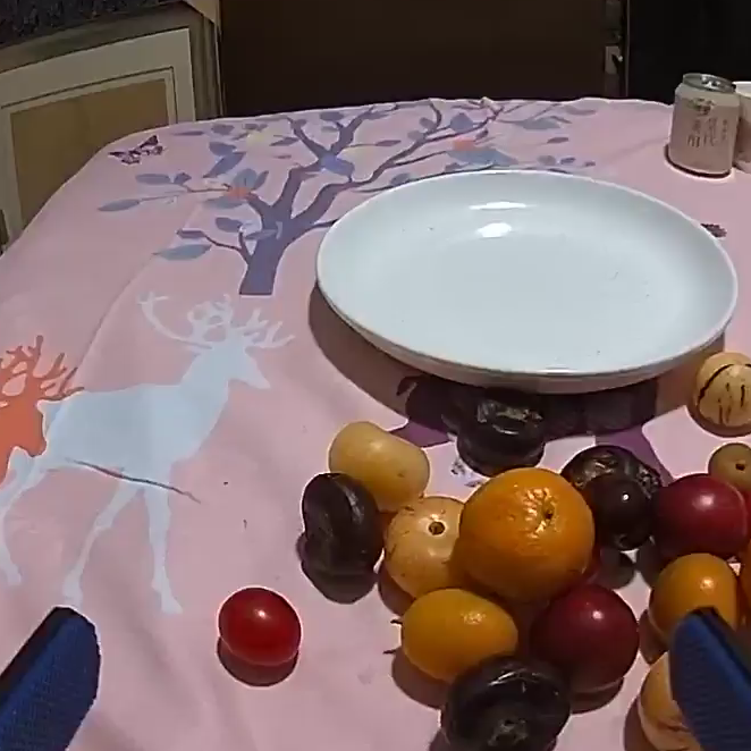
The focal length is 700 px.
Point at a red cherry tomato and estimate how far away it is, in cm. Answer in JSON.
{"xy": [262, 634], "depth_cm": 24.0}
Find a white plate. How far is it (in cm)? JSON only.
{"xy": [539, 280], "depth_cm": 43.6}
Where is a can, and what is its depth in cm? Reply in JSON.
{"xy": [703, 127], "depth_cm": 55.7}
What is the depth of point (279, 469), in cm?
32.9
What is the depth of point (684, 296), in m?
0.403
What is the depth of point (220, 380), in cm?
37.6
